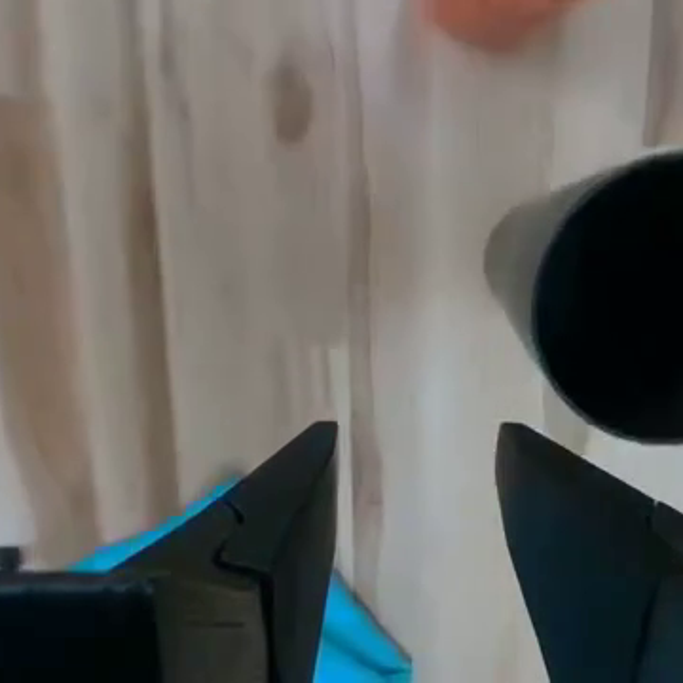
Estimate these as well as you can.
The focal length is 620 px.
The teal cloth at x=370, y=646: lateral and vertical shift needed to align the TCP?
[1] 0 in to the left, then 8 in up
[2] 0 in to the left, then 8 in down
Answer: [2]
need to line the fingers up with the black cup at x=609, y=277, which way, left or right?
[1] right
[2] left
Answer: [1]
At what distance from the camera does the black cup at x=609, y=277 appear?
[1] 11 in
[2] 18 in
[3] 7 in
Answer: [1]
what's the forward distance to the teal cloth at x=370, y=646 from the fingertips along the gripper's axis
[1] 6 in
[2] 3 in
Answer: [1]
